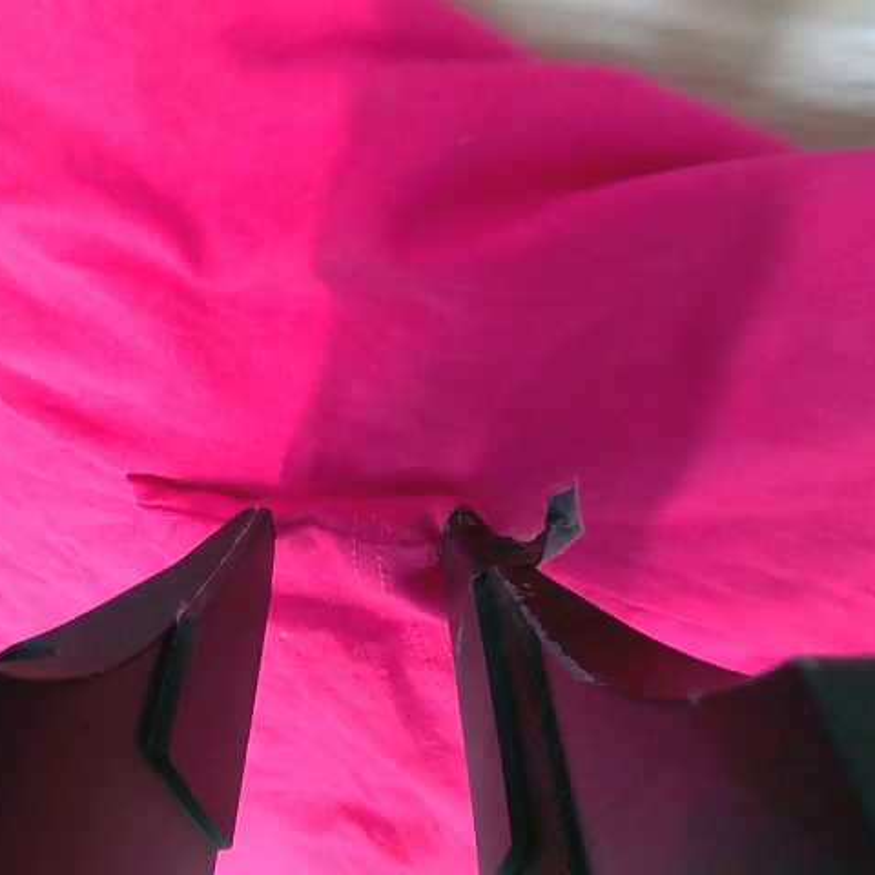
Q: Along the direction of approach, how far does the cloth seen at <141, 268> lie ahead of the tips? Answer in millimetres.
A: roughly 34 mm
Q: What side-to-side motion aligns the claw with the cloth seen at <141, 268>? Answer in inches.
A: 1.7 in left
